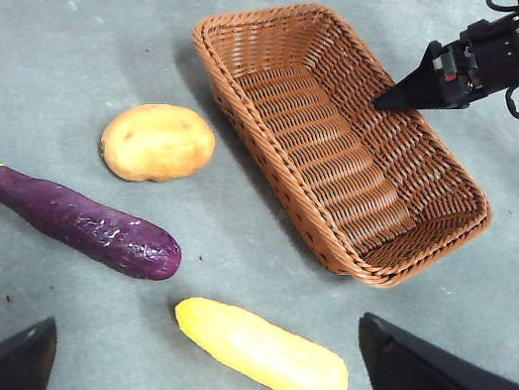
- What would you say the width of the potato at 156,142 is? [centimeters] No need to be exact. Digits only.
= 6
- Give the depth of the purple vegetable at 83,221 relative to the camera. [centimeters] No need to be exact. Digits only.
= 31
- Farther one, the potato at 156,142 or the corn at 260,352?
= potato
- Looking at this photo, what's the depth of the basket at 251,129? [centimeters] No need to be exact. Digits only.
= 38
